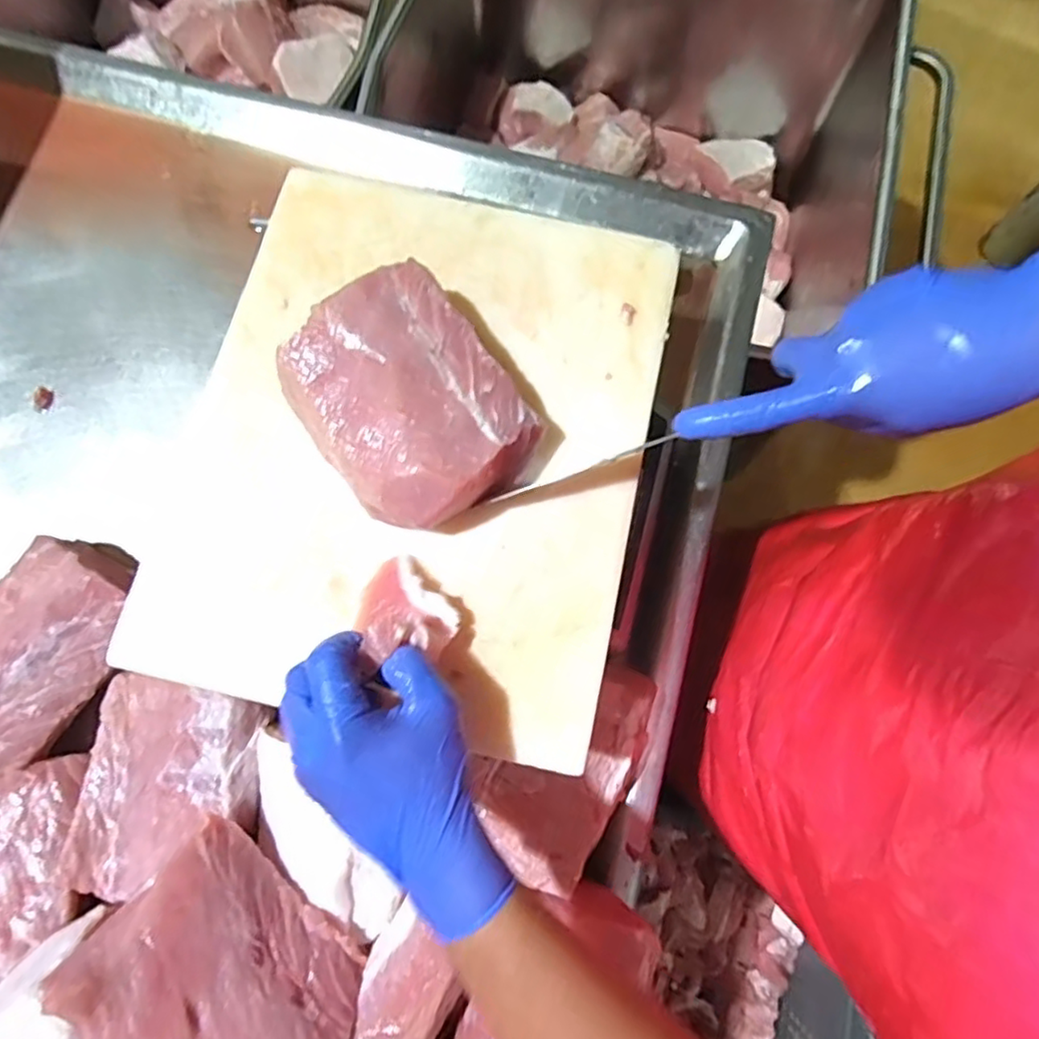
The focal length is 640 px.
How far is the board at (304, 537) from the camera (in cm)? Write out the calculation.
Opposite edges: (385, 182), (270, 707)
Actual span ~ 36.6 cm
Span in pixels = sqrt((385 - 270)**2 + (707 - 182)**2) = 537 px
Distance = focal length * actual span / span in pixels = 640 * 36.6 / 537 = 43.6 cm
